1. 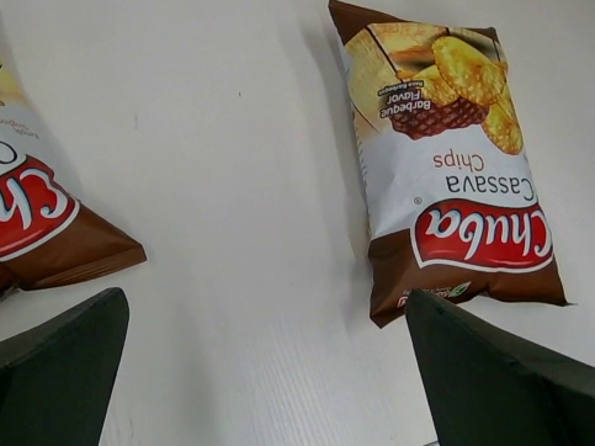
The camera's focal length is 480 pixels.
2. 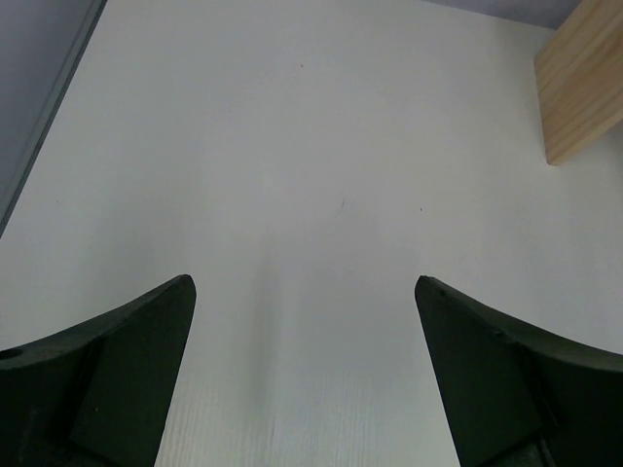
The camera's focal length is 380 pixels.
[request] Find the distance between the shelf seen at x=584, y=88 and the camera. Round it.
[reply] 18 inches
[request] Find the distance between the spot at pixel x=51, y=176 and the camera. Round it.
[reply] 15 inches
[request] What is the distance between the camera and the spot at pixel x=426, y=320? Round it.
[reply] 6 inches
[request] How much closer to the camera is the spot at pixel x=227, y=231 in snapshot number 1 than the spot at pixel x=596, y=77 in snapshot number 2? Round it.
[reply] 2 inches
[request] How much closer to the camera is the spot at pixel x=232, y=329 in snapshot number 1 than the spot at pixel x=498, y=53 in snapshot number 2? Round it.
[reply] 8 inches
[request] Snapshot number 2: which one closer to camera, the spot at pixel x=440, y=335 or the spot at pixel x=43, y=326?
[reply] The spot at pixel x=440, y=335
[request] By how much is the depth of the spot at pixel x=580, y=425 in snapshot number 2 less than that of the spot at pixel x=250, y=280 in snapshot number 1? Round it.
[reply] 13 inches
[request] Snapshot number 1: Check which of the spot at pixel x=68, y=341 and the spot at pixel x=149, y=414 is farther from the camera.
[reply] The spot at pixel x=149, y=414
